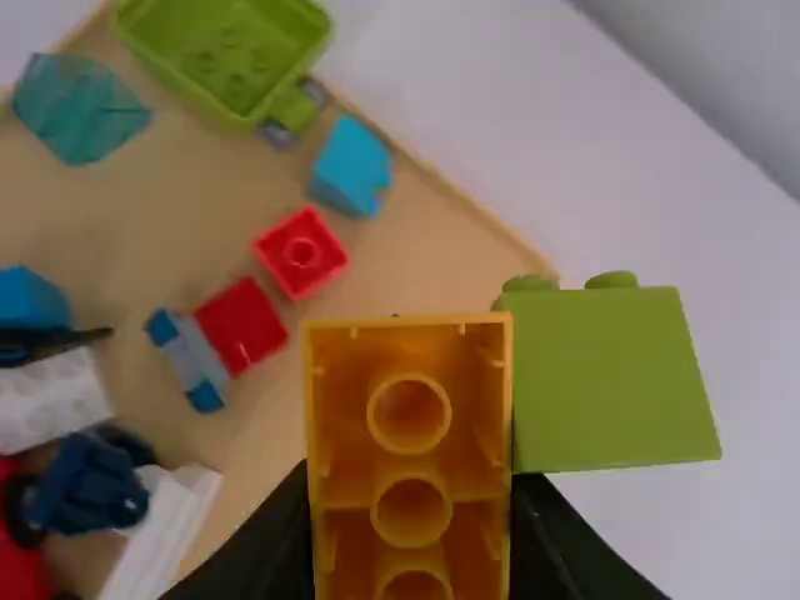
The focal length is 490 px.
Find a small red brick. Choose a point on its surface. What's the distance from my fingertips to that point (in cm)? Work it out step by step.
Where the fingertips would meet: pixel (413, 481), depth ~ 9.5 cm
Small red brick: pixel (300, 251), depth ~ 21.8 cm
Forward = object depth - fingertip depth = 21.8 - 9.5 = 12.3 cm
Right of the fingertips ~ -5.0 cm
Down from the fingertips ~ -5.8 cm
Distance = sqrt(forward**2 + right**2 + down**2) = sqrt(12.3**2 + (-5.0)**2 + (-5.8)**2) = 14.5 cm
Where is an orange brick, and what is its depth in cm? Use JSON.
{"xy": [409, 438], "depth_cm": 7.8}
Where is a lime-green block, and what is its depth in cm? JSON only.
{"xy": [613, 381], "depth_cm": 7.9}
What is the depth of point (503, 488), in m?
0.078
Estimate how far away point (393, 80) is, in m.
0.265
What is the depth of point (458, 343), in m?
0.082
